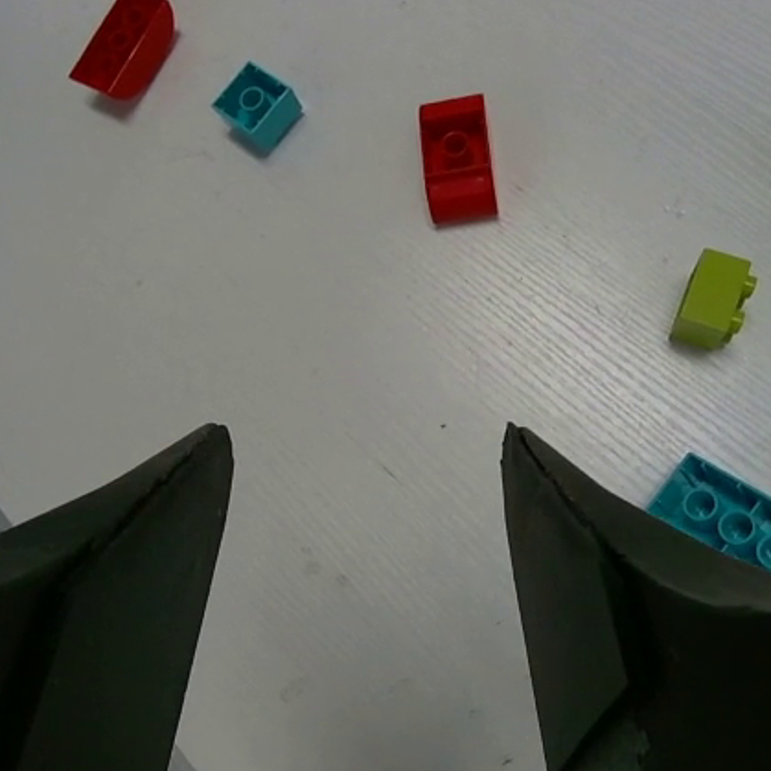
Rotate the picture 90 degrees clockwise: which edge, top or bottom, is the cyan lego near (703, 501) now closer to?
Answer: Bottom.
Sharing only one half of the picture, right or left, which half would mostly leave out the cyan lego near (703, 501)?
Answer: Left.
